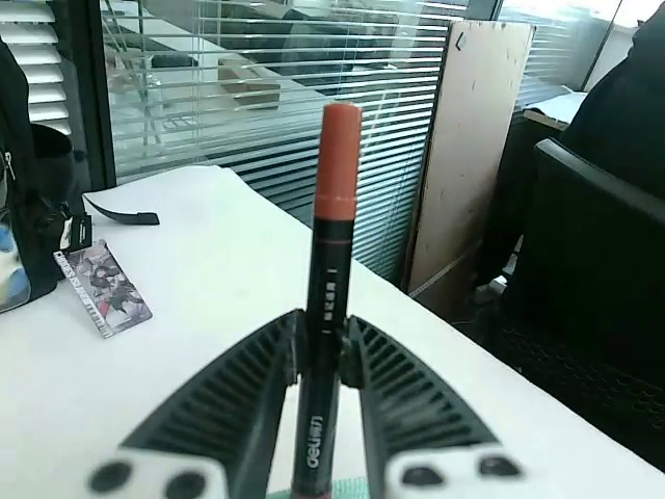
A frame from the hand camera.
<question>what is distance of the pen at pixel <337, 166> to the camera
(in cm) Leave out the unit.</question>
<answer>12.9</answer>
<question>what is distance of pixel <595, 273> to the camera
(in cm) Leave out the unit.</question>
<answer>60.7</answer>
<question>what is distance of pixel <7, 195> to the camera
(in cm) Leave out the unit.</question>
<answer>39.9</answer>
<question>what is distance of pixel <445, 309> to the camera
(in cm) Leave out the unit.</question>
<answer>156.6</answer>
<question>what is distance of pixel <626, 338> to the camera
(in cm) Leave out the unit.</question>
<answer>63.1</answer>
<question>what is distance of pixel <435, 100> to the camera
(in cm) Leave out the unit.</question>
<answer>101.6</answer>
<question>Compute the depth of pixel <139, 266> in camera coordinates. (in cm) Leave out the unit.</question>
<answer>52.9</answer>
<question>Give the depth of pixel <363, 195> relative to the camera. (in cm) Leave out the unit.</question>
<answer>112.5</answer>
